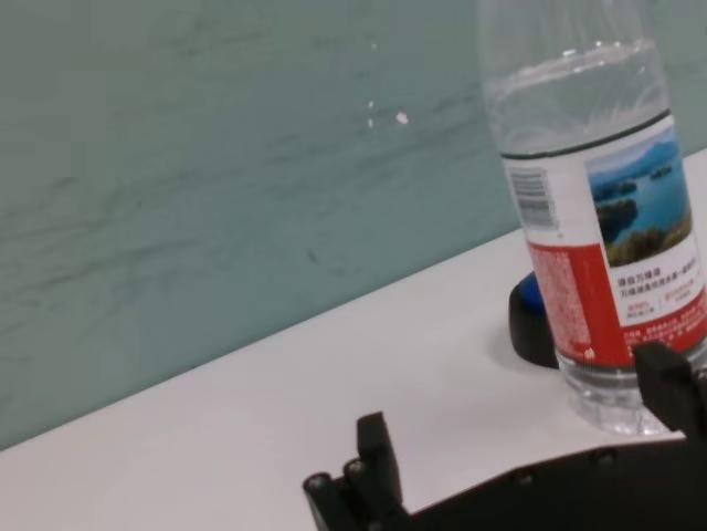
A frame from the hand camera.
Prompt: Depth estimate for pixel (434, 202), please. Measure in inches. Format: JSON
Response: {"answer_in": 21.6}

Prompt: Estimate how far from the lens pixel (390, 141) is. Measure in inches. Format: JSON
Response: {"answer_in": 20.7}

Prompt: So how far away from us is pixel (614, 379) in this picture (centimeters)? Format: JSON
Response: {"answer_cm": 26.4}

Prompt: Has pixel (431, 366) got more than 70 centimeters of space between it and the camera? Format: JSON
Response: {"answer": false}

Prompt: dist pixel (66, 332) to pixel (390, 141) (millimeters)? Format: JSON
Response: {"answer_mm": 281}

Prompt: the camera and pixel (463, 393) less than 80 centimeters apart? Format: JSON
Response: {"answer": true}

